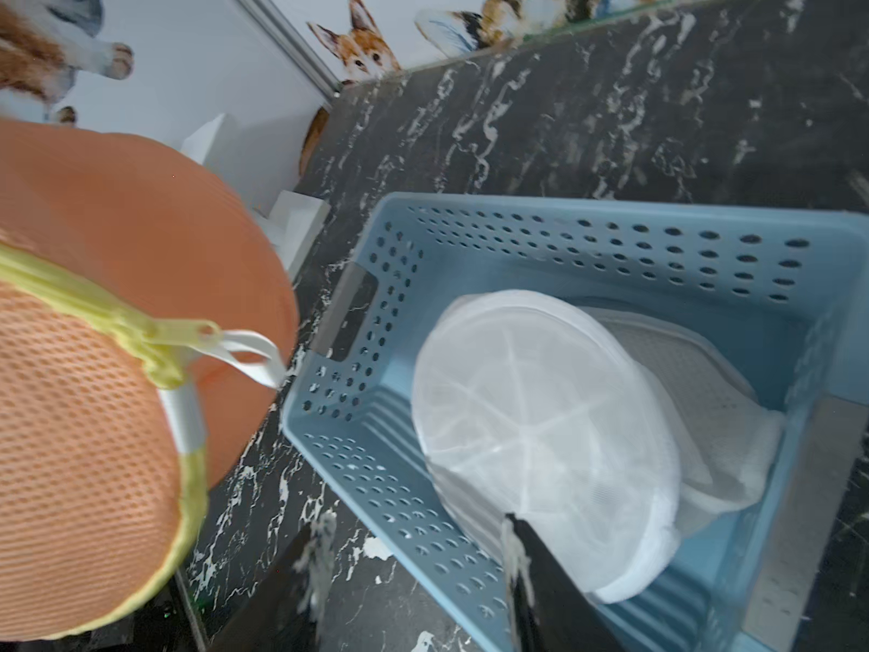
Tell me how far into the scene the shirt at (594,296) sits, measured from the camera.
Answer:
I don't see the shirt anywhere in the frame.
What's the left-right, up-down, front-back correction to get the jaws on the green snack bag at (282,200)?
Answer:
I can't answer that: there isn't a green snack bag in the photo.
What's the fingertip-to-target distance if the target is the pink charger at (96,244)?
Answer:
No pink charger in view, so I can't say.
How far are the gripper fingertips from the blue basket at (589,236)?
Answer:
It measures 8.1 in.
